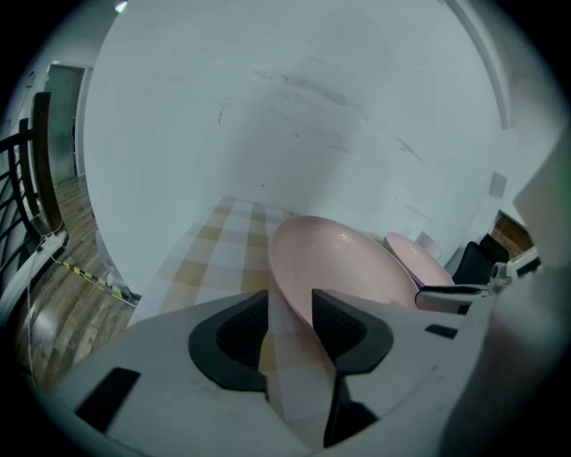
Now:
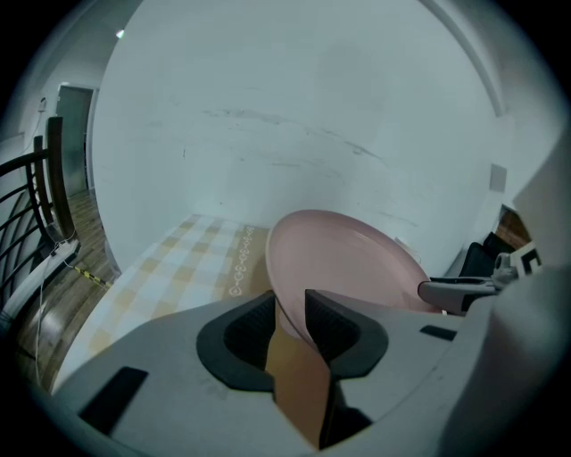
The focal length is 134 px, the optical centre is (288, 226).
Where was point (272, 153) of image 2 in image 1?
[331, 134]
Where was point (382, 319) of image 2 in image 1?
on the gripper
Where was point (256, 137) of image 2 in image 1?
[316, 114]
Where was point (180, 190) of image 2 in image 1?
[208, 166]
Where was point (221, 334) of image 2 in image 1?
on the gripper
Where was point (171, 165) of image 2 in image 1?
[198, 132]
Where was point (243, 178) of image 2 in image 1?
[295, 157]
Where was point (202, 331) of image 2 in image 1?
on the gripper
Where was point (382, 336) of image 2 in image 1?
on the gripper
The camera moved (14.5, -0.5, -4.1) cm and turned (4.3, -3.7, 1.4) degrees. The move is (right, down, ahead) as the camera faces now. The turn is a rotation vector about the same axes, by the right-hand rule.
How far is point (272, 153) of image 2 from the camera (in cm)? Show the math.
In image 1: (331, 134)
Lens distortion: too large to triangulate
Depth by eye ≈ 30.3 cm
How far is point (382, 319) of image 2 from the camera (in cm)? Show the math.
In image 1: it moves with the camera, so can't triangulate
Depth by eye ≈ 5.1 cm
